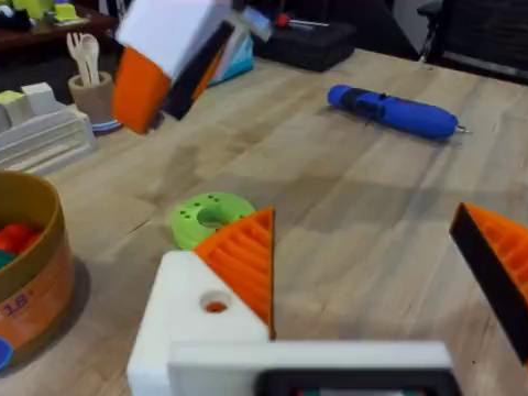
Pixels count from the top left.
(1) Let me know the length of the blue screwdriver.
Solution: 20.9 cm
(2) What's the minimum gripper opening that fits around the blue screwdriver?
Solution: 4.5 cm
